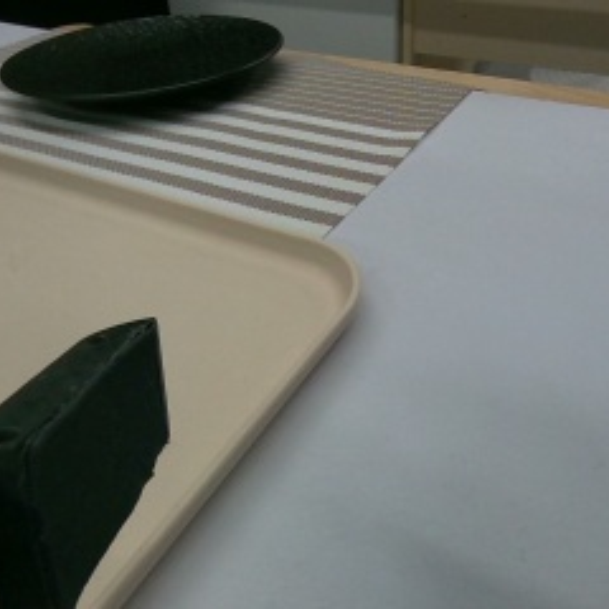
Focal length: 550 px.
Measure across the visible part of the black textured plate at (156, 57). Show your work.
Actual span: about 20.1 cm
Edge pixels: (1, 78), (282, 38)
Apparent span = sqrt((282 - 1)^2 + (78 - 38)^2) = 284 px
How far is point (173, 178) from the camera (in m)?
0.300
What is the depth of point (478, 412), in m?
0.174
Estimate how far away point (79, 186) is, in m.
0.282
